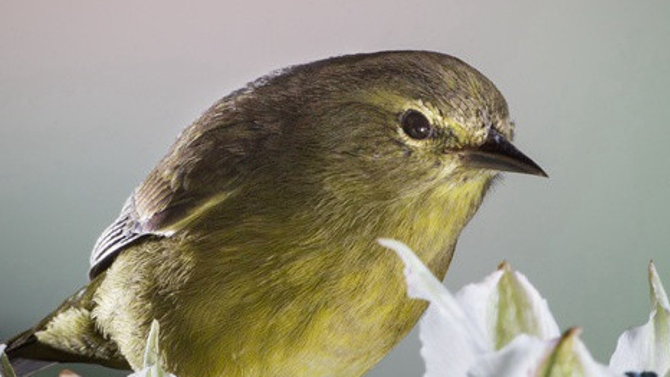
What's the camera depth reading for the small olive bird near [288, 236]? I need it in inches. 10.8 in, roughly.
